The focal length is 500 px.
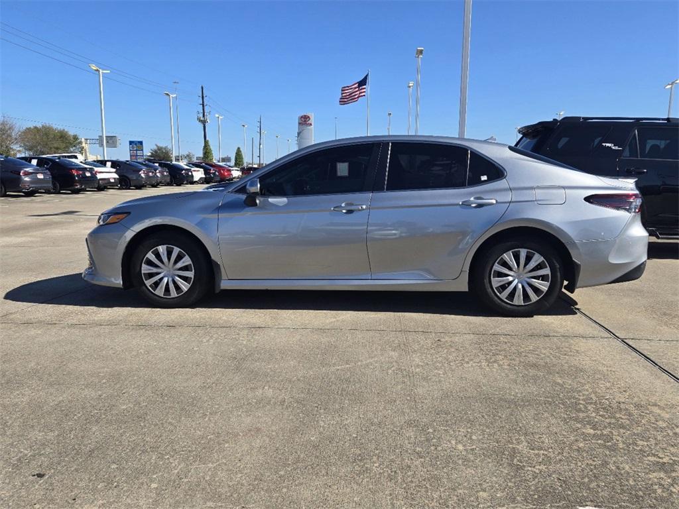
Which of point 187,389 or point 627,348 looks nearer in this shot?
point 187,389

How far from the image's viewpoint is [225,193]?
15.3ft

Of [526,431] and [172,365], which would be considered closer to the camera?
[526,431]

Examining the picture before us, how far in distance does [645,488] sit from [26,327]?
4.47m

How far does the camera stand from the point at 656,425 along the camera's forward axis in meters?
2.65

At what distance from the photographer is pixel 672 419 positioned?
8.89ft

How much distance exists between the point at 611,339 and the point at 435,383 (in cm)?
178

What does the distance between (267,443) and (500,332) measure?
2.36 meters

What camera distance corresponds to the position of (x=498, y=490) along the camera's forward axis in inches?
84.4

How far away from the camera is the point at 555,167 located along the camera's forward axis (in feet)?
14.8

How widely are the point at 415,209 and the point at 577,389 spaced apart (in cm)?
198

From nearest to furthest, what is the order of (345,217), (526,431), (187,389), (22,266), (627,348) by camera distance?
(526,431) → (187,389) → (627,348) → (345,217) → (22,266)

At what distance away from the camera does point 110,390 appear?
10.0ft

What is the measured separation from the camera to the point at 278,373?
3.29m

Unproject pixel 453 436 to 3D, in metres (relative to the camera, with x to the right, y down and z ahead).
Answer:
(0.58, 0.93, 2.55)

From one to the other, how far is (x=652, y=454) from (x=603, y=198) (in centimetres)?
262

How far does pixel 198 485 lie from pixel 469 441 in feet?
4.32

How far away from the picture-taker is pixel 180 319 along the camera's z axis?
441 centimetres

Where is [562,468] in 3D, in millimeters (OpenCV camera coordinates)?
(1032, 989, 2297)

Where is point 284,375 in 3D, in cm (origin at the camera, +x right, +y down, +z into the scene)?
(-36, 80, 326)

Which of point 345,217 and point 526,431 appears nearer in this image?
point 526,431

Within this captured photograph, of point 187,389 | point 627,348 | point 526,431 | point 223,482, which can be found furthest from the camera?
point 627,348

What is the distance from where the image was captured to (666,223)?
704cm
